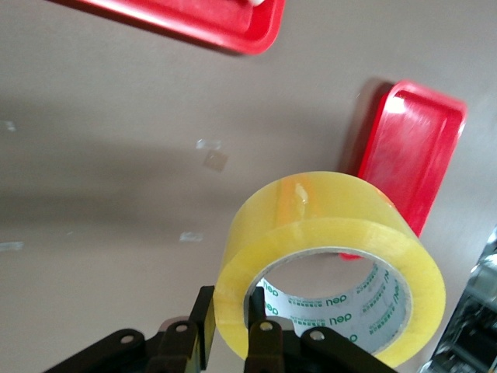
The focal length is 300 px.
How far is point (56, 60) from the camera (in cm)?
28.4
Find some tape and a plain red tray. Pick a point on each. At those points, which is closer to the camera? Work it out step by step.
Tape: pixel (313, 213), depth ≈ 12.1 cm
Plain red tray: pixel (234, 25), depth ≈ 35.1 cm
Compare the depths: 12.1 < 35.1
Closer: tape
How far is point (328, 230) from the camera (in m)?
0.118
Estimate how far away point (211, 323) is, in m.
0.148
